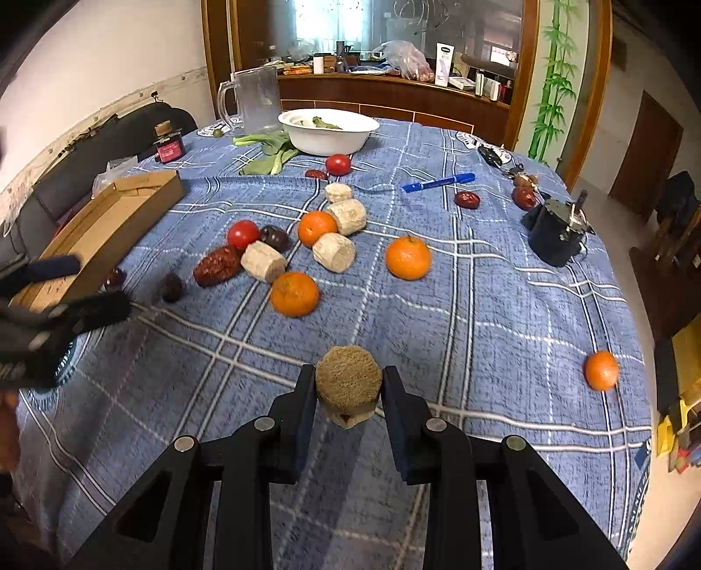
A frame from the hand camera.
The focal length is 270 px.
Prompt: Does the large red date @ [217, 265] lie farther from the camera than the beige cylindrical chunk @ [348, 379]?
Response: yes

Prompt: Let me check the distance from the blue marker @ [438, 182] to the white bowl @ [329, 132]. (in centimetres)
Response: 15.8

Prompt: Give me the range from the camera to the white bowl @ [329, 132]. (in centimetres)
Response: 30.3

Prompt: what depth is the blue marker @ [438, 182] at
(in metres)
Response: 0.308

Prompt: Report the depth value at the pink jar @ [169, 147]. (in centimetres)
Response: 38.4

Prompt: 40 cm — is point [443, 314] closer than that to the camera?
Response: yes

